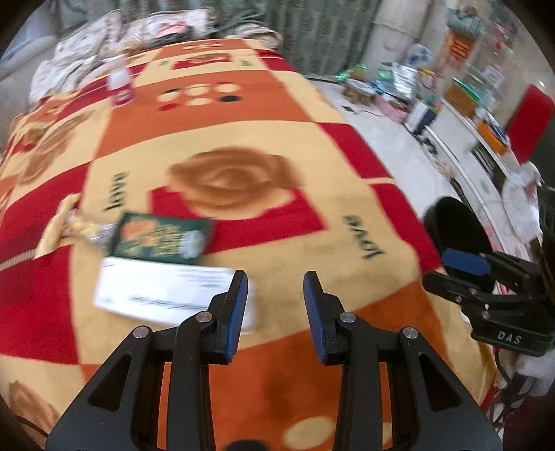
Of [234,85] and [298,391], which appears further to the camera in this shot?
[234,85]

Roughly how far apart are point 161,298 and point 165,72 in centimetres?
53.4

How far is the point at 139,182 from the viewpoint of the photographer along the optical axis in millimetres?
198

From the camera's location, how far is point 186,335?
0.065m

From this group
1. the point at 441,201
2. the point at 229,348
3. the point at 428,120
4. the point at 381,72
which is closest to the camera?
the point at 229,348

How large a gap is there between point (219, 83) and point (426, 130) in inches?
68.26

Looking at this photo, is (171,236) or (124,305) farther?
(171,236)

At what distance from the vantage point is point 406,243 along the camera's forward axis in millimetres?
201

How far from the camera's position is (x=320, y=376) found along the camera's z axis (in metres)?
0.130

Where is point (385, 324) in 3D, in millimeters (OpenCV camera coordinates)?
(97, 86, 156)

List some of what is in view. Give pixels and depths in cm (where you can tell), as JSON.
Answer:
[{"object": "green snack packet", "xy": [161, 239], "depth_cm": 15.8}, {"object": "patterned blanket", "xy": [243, 139], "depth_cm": 25.0}, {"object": "white paper sheet", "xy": [167, 295], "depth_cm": 12.7}, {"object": "crumpled clear wrapper", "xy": [87, 231]}]

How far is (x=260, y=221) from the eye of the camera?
0.632 feet

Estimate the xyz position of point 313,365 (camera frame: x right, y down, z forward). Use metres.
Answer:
(0.029, 0.104, 0.134)

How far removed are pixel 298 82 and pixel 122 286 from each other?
477 millimetres

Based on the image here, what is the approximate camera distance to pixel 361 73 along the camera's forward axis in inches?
58.13

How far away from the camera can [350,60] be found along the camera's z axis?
5.489 ft

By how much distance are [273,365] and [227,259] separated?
9.1 centimetres

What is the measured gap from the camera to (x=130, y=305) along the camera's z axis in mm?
118
